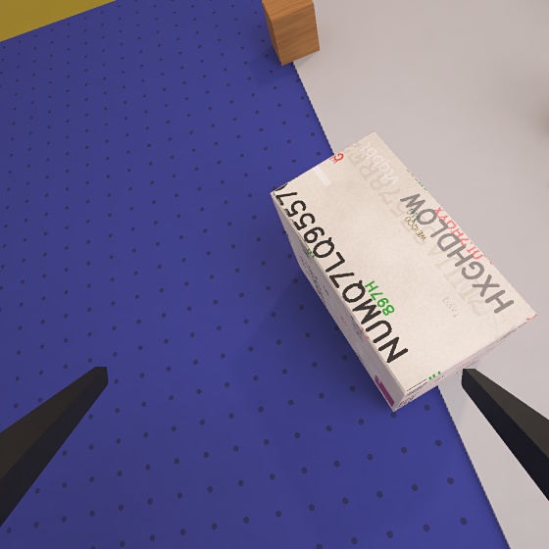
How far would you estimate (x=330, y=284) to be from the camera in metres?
0.16

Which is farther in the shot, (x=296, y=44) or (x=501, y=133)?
(x=296, y=44)

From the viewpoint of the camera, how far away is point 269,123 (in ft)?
1.00

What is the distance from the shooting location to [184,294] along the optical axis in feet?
0.88

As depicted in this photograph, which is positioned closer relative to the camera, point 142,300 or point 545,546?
point 545,546

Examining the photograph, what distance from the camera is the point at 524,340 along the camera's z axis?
0.21 metres

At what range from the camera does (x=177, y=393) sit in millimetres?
246

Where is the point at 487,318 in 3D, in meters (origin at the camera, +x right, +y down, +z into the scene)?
(0.072, 0.015, 0.143)

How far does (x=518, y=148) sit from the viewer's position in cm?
25.4

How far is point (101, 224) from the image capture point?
0.30 m

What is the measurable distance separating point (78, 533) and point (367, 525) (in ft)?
0.50

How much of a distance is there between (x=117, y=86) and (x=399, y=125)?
230 mm

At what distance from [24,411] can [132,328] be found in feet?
0.27

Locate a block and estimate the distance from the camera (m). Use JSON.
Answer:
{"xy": [291, 27], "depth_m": 0.293}

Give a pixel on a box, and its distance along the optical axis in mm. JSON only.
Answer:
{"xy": [395, 271], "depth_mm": 156}

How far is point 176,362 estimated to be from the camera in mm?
253

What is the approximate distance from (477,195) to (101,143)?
0.27 metres

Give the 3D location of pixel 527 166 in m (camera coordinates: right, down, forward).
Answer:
(0.148, -0.063, 0.249)

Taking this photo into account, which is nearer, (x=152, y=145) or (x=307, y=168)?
(x=307, y=168)
